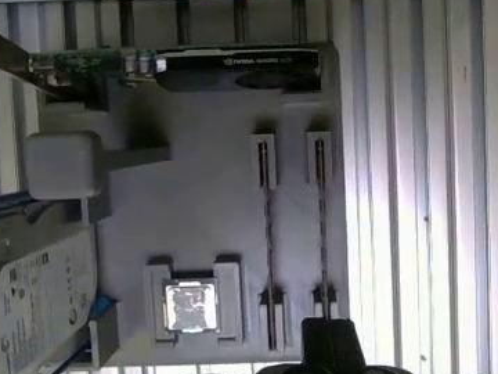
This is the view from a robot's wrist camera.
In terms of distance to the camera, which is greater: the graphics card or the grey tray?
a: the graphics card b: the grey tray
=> b
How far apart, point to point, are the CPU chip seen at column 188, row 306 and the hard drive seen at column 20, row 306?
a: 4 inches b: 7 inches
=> a
